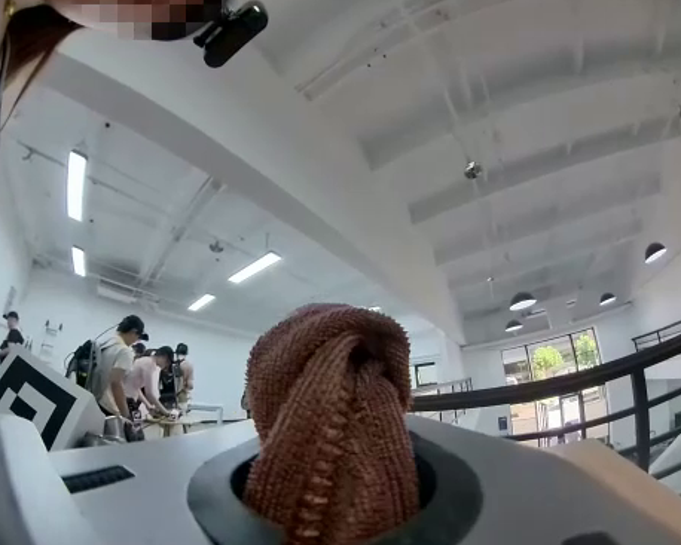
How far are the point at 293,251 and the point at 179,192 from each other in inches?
94.38

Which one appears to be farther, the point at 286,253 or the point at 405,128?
the point at 286,253

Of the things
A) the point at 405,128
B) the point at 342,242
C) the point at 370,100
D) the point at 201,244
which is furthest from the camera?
the point at 201,244

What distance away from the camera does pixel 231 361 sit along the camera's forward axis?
21.916ft

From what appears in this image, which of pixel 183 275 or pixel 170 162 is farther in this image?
pixel 183 275

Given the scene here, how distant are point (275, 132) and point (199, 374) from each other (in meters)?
7.060

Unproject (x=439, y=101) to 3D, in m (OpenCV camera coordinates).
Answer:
(1.100, -1.942, 2.135)

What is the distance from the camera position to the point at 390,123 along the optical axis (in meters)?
2.443

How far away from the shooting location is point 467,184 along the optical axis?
129.09 inches

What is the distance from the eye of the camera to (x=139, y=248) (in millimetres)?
3880

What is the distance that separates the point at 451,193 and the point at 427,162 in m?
0.857

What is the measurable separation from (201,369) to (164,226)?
15.258 ft

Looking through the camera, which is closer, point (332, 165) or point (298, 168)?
point (298, 168)

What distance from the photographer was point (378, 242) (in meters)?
2.363

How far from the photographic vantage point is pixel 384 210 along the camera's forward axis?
9.441 feet

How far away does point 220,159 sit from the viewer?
1.112m

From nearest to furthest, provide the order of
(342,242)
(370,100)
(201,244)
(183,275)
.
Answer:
(342,242), (370,100), (201,244), (183,275)

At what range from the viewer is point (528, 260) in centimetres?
463.6

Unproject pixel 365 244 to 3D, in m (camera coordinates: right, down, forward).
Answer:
(0.227, -0.263, 2.082)

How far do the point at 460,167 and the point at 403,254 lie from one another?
1596 millimetres

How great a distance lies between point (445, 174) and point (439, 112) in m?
1.060

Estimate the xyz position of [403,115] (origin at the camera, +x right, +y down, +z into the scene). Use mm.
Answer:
(726, -1836, 2323)

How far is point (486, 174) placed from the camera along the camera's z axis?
3034 millimetres
